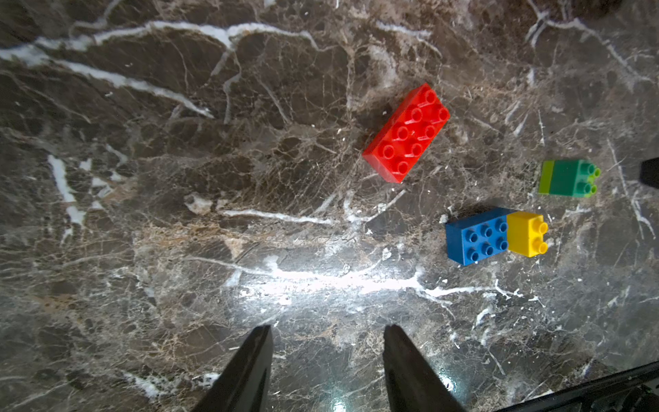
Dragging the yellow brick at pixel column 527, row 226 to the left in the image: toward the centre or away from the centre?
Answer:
toward the centre
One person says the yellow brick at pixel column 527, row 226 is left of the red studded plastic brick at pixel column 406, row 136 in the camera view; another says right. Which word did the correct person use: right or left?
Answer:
right
